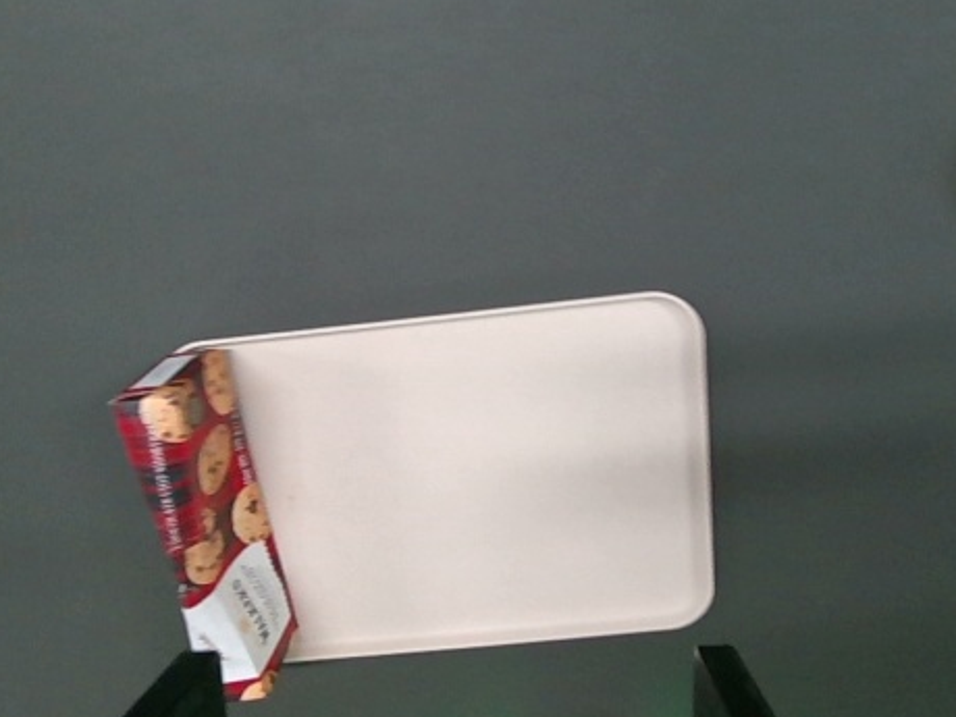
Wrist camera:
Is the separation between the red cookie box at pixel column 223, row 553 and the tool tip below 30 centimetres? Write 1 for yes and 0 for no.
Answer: 0
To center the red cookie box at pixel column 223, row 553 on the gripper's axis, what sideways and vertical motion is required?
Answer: left by 17.3 centimetres; down by 10.9 centimetres
